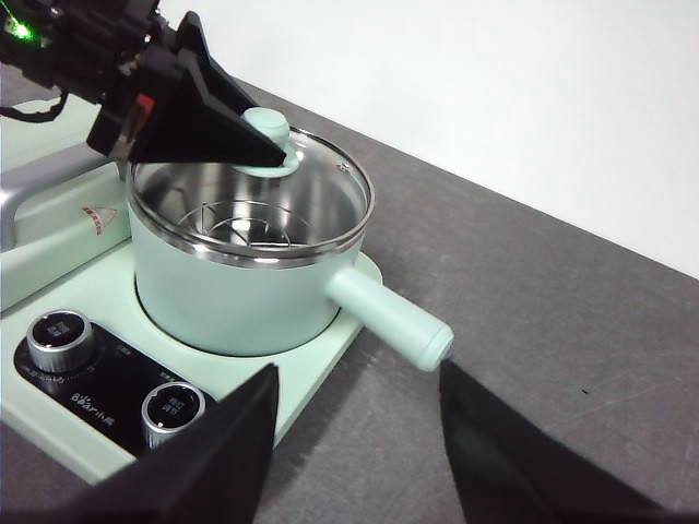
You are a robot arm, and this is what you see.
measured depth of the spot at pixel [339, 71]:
73.1 cm.
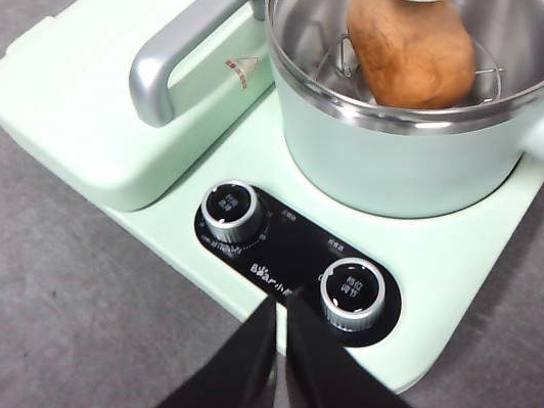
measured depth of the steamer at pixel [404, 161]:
22.2 cm.
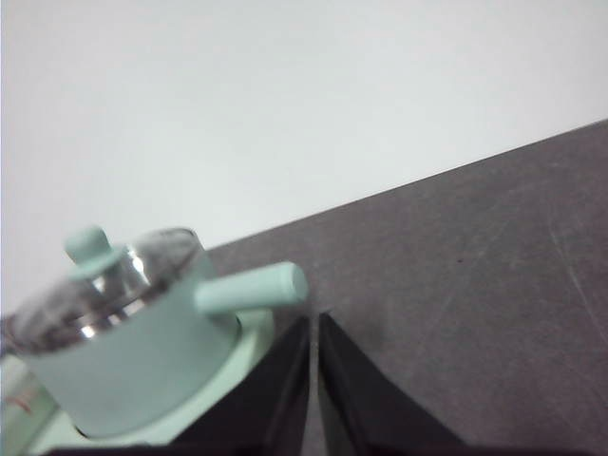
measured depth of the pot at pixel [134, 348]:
29.9 cm.
